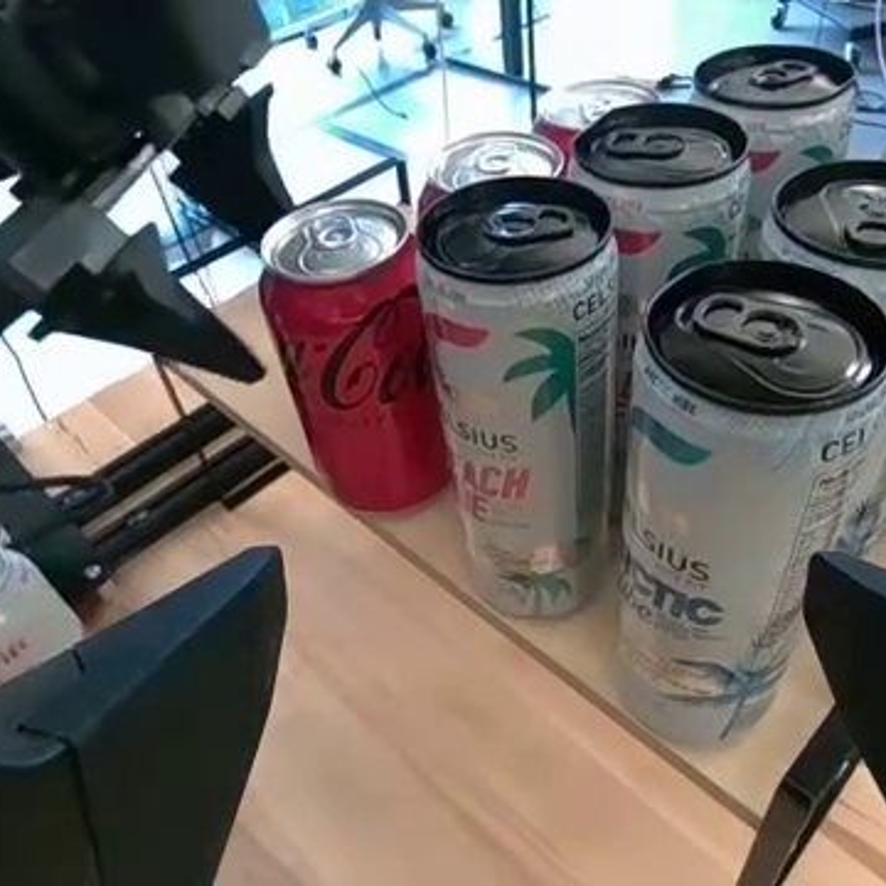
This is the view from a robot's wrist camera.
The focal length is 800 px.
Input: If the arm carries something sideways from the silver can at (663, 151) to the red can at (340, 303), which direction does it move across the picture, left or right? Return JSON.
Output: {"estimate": "left"}
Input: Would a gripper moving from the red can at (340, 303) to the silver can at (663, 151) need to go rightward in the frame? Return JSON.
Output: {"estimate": "yes"}
